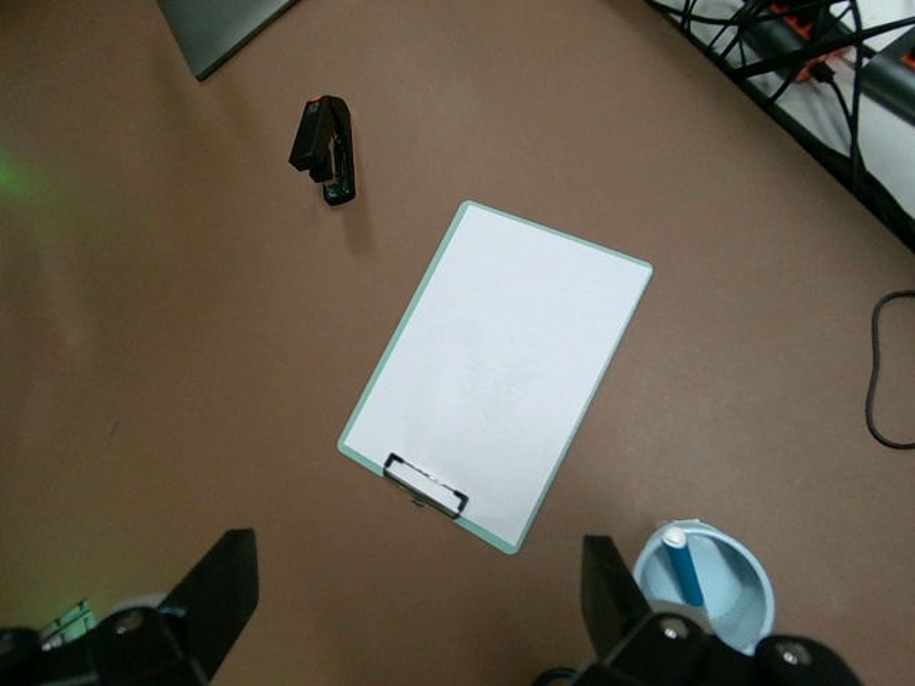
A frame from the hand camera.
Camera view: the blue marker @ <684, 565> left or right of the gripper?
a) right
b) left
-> a
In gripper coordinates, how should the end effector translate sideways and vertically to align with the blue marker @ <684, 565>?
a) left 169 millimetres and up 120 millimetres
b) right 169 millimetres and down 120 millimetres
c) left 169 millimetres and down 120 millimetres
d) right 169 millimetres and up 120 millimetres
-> b
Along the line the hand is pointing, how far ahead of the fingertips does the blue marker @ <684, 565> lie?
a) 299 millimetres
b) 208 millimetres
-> b
